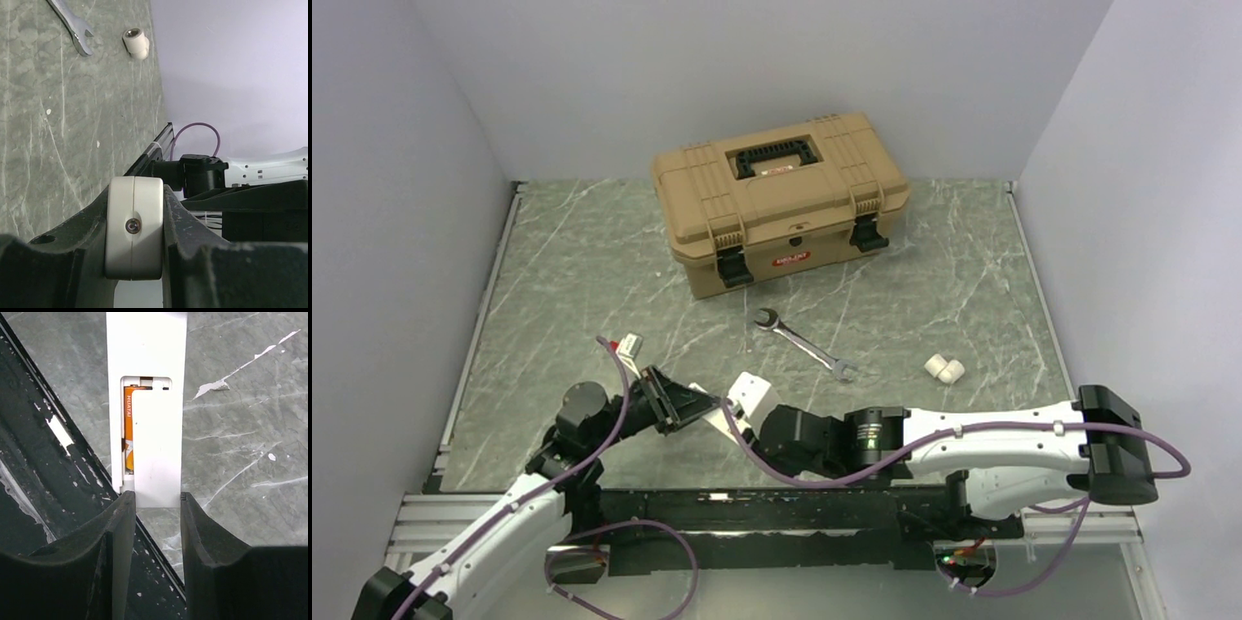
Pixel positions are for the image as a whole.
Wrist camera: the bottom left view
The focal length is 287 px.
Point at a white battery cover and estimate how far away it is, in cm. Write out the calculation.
Position in the image: (156, 445)
Edges: (157, 390), (157, 506)
Apparent span = 506 - 390 = 116 px
Real span ≈ 6.0 cm
Distance from the camera = focal length × real span / apparent span = 287 × 6.0 / 116 = 14.8 cm
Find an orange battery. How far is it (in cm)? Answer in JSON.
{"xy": [128, 429], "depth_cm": 14.1}
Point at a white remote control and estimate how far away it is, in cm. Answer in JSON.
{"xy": [146, 357], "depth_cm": 12.8}
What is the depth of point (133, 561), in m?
0.264
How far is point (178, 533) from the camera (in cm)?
26.6
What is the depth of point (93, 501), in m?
0.258
